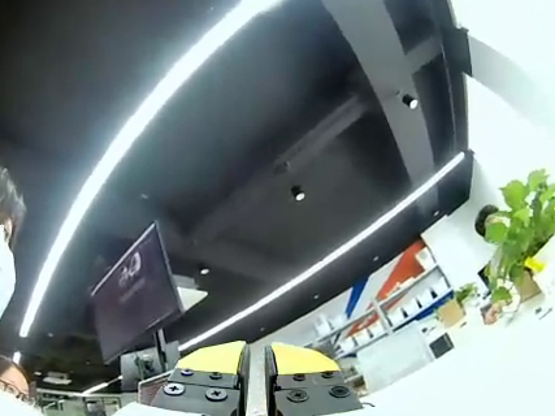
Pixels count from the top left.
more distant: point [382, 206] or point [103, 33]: point [382, 206]
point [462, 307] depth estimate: 8.1 ft
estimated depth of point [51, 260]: 6.7 ft
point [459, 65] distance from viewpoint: 7.9 ft
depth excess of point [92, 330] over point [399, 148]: 2.0 ft
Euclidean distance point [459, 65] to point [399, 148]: 4.5 ft
